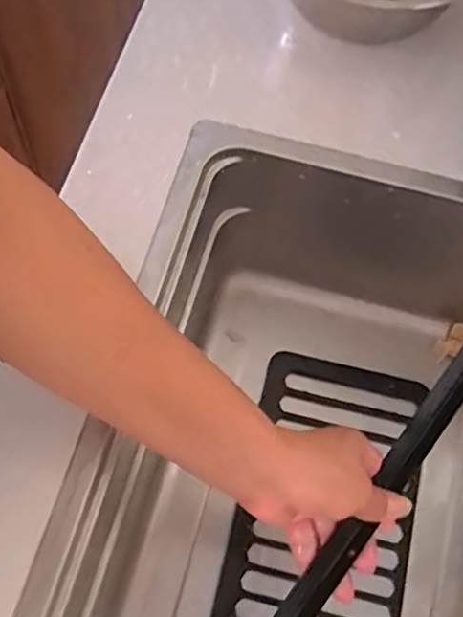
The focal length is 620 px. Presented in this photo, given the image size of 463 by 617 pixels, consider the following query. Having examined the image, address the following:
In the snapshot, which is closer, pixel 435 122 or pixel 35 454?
pixel 35 454

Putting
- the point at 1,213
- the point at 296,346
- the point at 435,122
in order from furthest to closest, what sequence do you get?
the point at 296,346
the point at 435,122
the point at 1,213

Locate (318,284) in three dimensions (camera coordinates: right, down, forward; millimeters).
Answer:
(90, -20, 683)

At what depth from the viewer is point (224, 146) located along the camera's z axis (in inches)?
21.43

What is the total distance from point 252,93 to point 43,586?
439mm

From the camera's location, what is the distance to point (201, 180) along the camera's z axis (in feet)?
1.765

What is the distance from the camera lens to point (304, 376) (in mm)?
658

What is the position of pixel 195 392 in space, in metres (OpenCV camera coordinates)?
(-0.022, 0.052, 0.367)

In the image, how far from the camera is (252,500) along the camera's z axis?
384 mm

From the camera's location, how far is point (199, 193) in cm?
53.3

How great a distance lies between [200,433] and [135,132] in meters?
0.288

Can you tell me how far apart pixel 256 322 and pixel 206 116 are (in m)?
0.217

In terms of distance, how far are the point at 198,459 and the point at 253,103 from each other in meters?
0.331

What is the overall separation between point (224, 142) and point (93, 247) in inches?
8.57

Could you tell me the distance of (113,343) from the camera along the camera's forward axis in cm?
35.6

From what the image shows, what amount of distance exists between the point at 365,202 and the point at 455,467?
335mm

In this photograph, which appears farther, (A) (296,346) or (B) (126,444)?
(A) (296,346)

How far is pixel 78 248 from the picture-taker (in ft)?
1.172

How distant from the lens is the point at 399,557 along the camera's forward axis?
582 millimetres

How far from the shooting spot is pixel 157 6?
604mm

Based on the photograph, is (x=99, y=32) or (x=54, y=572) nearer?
(x=54, y=572)

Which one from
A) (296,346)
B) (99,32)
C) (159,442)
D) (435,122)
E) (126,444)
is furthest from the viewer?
(99,32)

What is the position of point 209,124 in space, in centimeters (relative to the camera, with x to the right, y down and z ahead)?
(-2.1, -15.0, 55.2)
